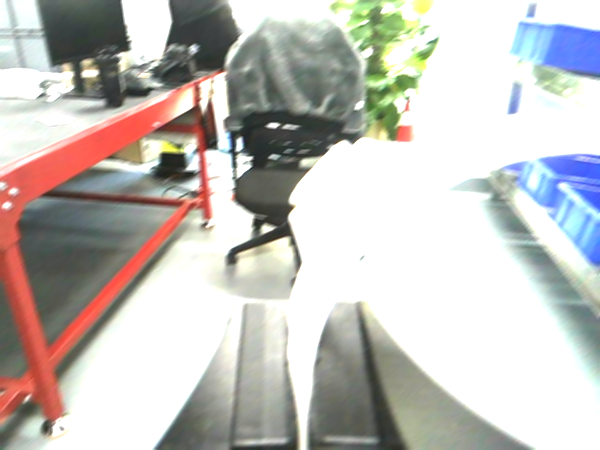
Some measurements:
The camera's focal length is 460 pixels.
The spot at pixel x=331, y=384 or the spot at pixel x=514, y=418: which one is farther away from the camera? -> the spot at pixel x=514, y=418
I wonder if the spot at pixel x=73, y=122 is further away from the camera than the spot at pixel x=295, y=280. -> no
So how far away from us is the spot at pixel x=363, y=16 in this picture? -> 9.4 feet
